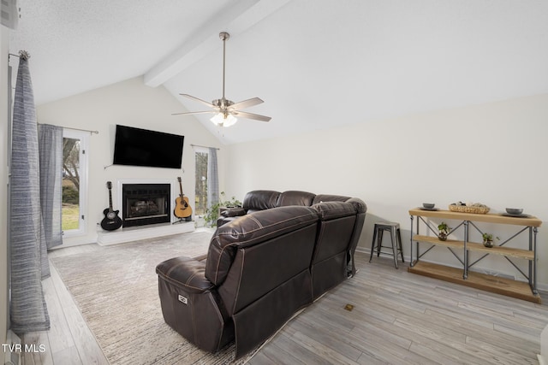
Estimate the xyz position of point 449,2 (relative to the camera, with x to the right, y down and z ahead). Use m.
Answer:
(1.71, -1.75, 2.24)

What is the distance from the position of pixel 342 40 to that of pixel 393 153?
204cm

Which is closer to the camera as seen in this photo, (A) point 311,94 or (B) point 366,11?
(B) point 366,11

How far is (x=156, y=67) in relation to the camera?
14.7 ft

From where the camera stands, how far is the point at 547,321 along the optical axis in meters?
2.11

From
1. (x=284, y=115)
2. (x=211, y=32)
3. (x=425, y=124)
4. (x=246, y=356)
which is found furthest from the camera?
(x=284, y=115)

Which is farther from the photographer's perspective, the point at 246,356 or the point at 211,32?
the point at 211,32

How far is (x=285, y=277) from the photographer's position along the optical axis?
1899mm

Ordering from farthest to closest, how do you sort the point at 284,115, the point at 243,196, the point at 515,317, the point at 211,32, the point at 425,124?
the point at 243,196 → the point at 284,115 → the point at 425,124 → the point at 211,32 → the point at 515,317

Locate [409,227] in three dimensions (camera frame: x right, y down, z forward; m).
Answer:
(2.23, 0.74, 3.79)

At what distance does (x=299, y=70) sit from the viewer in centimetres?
367

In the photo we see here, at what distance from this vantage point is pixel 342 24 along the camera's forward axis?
9.14 ft

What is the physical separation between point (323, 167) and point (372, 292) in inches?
107

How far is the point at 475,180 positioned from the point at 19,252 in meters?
5.07

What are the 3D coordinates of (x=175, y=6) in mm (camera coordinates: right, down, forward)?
(-1075, -1917, 2508)

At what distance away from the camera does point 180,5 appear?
253cm

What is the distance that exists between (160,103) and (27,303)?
4.74 m

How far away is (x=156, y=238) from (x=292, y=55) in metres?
4.49

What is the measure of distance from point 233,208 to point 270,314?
3598 millimetres

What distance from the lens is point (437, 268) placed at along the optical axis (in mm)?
3254

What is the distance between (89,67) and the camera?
10.7 feet

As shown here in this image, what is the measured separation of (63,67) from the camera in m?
2.91

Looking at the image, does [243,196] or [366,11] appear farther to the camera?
[243,196]
